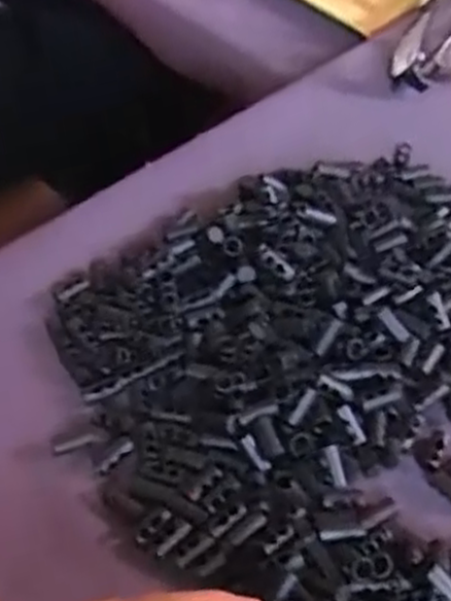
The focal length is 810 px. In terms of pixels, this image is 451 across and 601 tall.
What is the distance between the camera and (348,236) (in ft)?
1.370

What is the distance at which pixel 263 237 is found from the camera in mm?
408

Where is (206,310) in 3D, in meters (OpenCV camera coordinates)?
(-0.009, 0.005, 0.389)

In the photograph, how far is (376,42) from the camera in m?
0.550

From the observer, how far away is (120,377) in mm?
376

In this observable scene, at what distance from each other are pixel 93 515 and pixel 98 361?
0.076 meters

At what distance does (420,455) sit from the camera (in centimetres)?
35.2

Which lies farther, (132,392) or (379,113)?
(379,113)

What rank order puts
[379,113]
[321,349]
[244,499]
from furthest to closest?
[379,113] > [321,349] > [244,499]

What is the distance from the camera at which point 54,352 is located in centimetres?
38.9

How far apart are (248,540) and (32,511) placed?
0.306 ft

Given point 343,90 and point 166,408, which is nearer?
point 166,408

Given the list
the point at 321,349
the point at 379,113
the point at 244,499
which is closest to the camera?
the point at 244,499

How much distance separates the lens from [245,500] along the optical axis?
33.6cm

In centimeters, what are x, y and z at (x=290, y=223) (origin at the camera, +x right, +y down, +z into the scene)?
(3.3, -3.8, 41.3)

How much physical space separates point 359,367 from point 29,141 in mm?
550

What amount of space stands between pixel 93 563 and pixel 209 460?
2.53 inches

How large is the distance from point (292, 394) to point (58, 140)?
0.549 m

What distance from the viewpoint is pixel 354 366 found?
36.6cm

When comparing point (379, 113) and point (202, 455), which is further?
point (379, 113)

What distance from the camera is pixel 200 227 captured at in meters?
0.425

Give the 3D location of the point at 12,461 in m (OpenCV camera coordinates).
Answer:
(-0.093, 0.071, 0.357)

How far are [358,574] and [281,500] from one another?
0.049 metres
